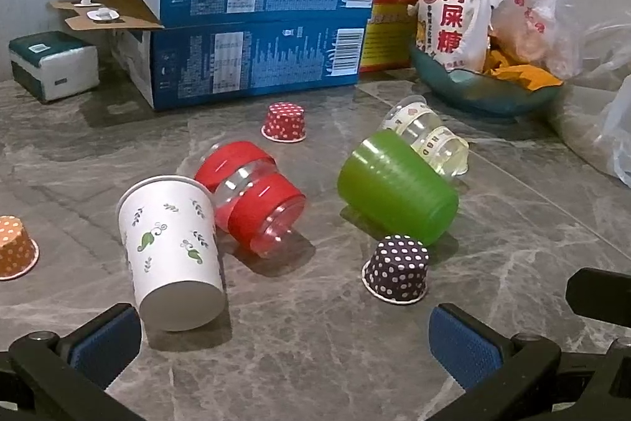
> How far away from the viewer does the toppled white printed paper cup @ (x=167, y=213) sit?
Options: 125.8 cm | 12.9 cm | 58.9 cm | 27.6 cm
27.6 cm
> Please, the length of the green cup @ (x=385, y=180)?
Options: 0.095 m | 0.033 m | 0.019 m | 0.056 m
0.095 m
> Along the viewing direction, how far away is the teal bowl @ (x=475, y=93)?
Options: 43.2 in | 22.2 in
22.2 in
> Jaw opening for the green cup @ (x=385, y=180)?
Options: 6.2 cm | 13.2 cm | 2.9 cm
6.2 cm
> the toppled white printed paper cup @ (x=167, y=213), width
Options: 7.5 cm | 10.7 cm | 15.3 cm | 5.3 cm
5.3 cm
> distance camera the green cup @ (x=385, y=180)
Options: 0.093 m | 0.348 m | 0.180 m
0.348 m
